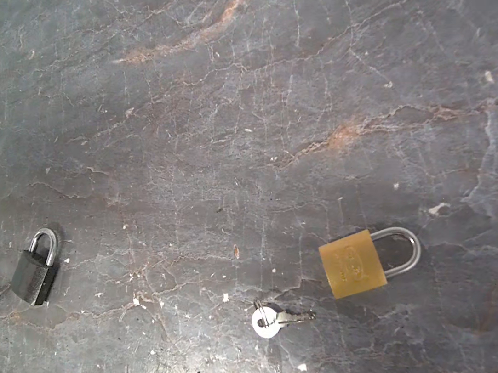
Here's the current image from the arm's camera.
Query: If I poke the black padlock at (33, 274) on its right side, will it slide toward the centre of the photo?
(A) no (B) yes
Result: (A)
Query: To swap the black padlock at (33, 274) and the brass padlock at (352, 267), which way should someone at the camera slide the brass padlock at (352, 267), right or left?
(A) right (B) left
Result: (B)
